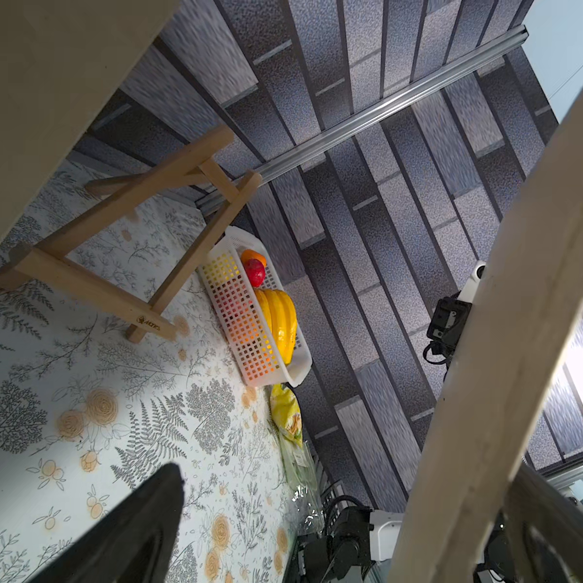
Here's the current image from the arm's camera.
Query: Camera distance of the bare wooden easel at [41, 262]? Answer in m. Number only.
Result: 0.308
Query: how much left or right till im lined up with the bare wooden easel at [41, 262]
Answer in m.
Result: left: 0.281
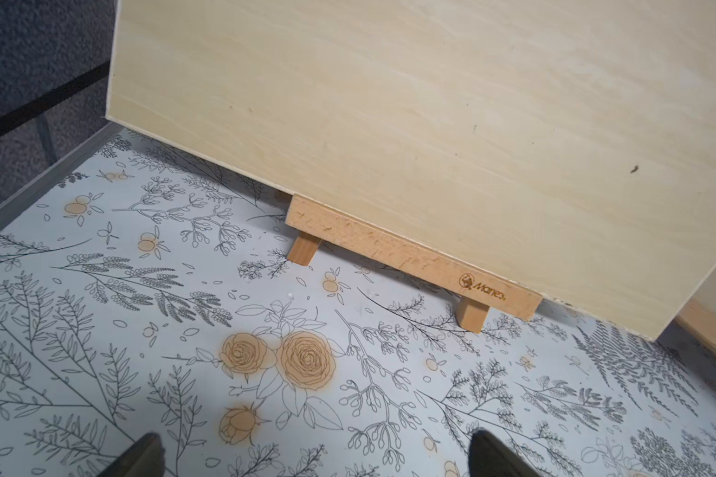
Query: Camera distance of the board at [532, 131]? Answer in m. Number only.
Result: 0.202
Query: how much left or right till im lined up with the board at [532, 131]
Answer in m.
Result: right: 0.142
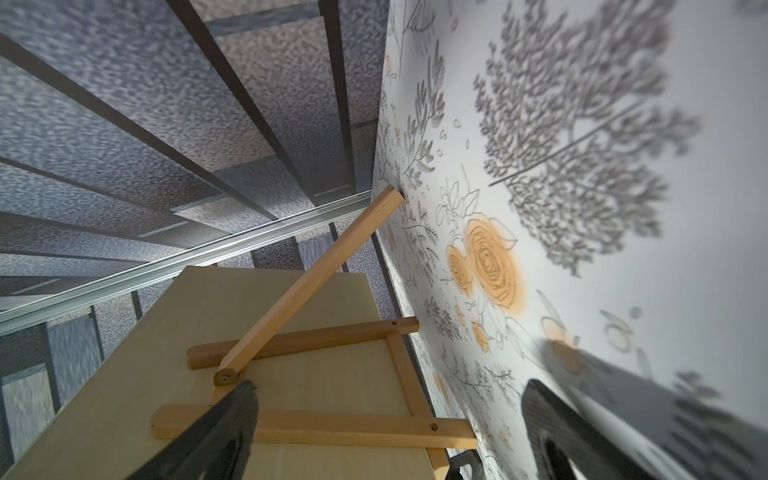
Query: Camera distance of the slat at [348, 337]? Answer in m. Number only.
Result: 0.324
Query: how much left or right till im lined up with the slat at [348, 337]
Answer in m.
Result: left: 0.050
